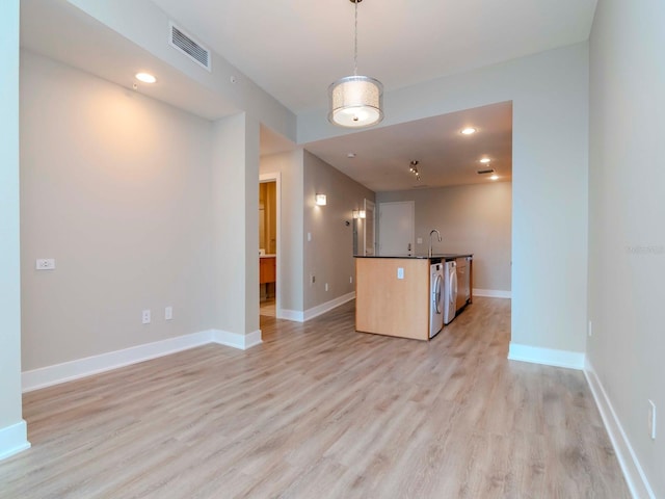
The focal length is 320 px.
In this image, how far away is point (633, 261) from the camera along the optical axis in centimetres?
158

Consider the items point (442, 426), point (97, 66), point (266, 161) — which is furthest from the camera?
point (266, 161)

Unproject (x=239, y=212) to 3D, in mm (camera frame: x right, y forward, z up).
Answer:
(-1018, 3547, 404)

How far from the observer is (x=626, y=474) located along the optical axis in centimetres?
151

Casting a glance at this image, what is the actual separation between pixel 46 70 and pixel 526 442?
413cm

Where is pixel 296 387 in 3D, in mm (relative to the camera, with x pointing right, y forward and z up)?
(-280, 2525, -1074)

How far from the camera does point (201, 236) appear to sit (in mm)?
3701

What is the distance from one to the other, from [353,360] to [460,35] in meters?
3.13

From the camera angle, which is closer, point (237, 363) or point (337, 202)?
point (237, 363)

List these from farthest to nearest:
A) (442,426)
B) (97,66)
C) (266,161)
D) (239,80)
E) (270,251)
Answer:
(270,251), (266,161), (239,80), (97,66), (442,426)

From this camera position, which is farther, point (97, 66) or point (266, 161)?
point (266, 161)

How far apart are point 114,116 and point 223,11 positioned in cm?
134

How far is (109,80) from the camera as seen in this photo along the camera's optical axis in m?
2.85

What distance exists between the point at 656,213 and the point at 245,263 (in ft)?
10.4

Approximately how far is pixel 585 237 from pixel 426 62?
2250mm

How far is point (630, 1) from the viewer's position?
1679mm

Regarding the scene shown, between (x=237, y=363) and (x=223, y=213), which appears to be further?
(x=223, y=213)

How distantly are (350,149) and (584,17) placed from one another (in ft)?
9.35

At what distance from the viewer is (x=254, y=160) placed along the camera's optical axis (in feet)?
12.1

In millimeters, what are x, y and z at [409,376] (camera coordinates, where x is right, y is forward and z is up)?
(654, 2734, -1075)

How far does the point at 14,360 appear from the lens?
1684 mm

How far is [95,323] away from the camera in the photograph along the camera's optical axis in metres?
2.80

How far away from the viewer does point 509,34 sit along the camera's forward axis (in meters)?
2.85
